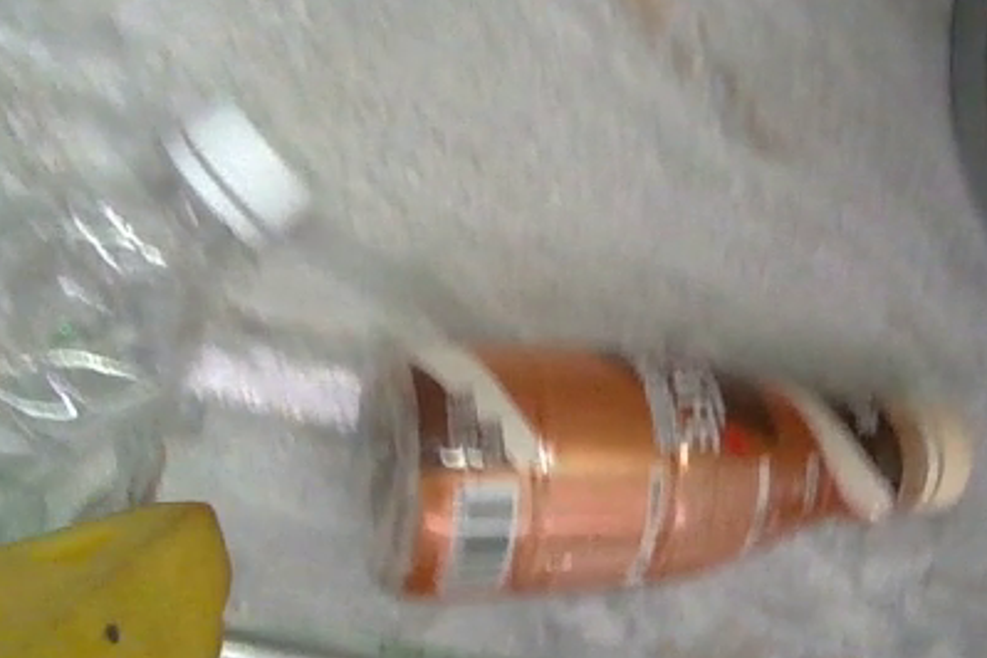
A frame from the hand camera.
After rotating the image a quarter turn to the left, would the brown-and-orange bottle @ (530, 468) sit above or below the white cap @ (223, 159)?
above
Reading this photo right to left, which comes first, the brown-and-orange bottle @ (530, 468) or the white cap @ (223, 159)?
the brown-and-orange bottle
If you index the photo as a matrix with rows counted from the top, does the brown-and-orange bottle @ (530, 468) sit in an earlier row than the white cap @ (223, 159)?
no
